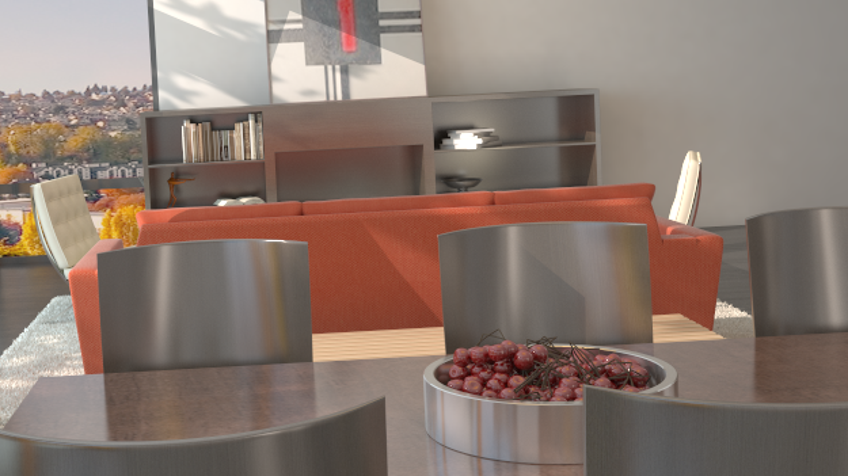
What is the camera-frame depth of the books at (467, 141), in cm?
908.4
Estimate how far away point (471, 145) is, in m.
9.068
